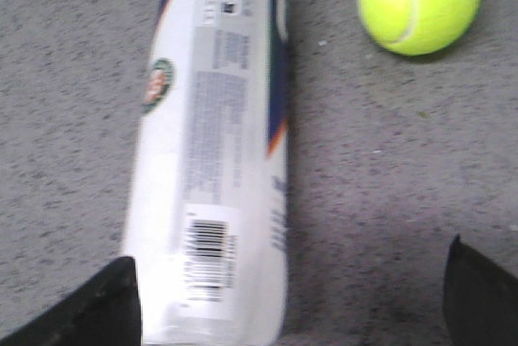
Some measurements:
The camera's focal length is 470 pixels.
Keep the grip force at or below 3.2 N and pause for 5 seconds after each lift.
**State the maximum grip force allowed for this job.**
3.2 N

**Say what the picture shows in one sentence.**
It shows a white printed package and a partly visible ball on a speckled grey surface, with dark gripper fingers at the bottom corners.

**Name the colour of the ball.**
Bright yellow-green

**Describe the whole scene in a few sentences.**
A long, mostly white package with printed text and a barcode lies on a speckled grey surface. Part of a bright yellow-green ball shows at the top edge, to the right of the package. Dark, blurry gripper fingers appear in the two lower corners.

**How far is it, along the gripper's heading, from the fingertips to the can at (x=213, y=148)?**
Roughly 8.5 cm.

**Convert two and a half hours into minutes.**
Two and a half hours is 150 minutes.

